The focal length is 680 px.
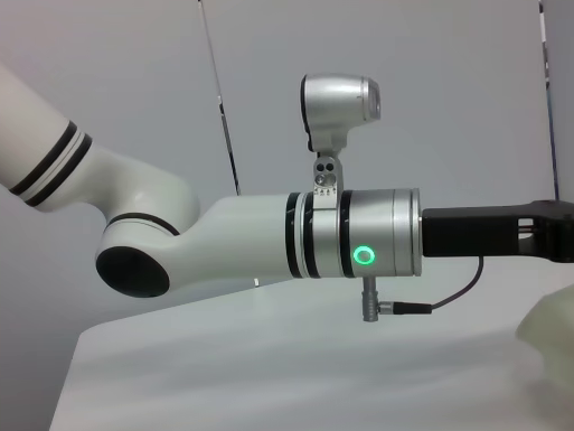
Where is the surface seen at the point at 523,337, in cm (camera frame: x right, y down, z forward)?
(15.6, 8.1, 44.7)

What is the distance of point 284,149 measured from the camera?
81.9 cm

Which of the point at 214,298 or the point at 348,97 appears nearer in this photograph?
the point at 348,97

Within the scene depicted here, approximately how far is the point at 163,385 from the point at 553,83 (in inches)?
23.07

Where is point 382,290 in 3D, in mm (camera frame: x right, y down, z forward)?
(105, 83, 743)

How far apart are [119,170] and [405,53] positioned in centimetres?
44.7

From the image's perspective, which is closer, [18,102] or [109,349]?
[18,102]

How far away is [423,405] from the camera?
1.591 feet

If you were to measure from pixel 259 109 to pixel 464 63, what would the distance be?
25.7 cm

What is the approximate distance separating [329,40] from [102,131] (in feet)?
0.92

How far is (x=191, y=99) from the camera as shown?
0.79 metres

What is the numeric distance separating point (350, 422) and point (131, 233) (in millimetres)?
204

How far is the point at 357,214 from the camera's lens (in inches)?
16.84

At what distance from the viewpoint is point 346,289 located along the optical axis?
30.18 inches

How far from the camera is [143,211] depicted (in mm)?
478

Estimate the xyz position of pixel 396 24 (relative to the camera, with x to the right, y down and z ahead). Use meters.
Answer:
(0.129, -0.225, 0.807)

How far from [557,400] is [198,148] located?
0.49 metres

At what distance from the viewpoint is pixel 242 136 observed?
2.648ft

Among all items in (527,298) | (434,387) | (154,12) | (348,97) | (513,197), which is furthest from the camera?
(513,197)

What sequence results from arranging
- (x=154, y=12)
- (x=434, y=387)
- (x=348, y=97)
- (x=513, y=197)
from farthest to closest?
1. (x=513, y=197)
2. (x=154, y=12)
3. (x=434, y=387)
4. (x=348, y=97)

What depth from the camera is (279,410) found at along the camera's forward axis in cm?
51.4

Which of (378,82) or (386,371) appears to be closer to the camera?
(386,371)

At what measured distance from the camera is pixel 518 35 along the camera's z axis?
83.1 cm
